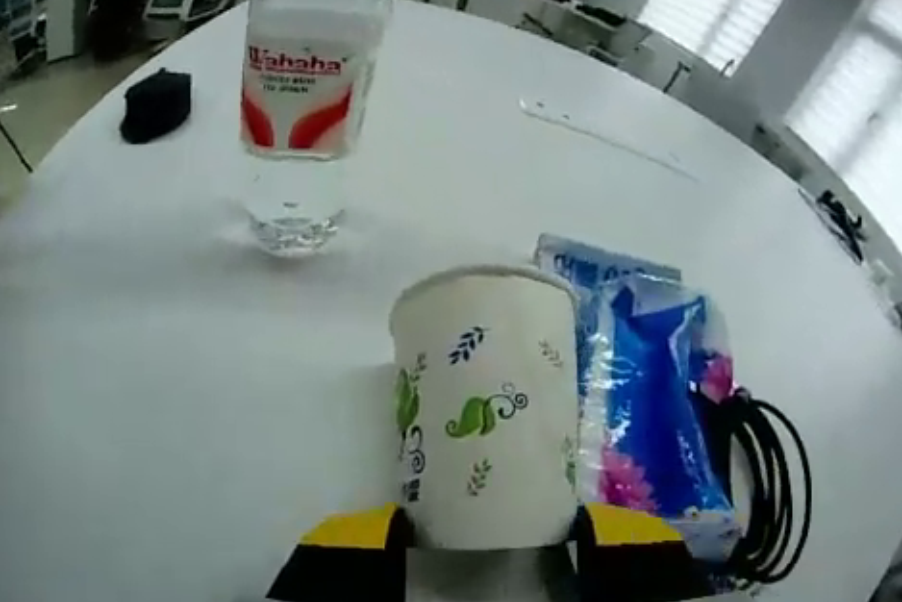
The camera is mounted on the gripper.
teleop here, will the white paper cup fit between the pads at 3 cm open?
No.

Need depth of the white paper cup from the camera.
~10.4 cm.

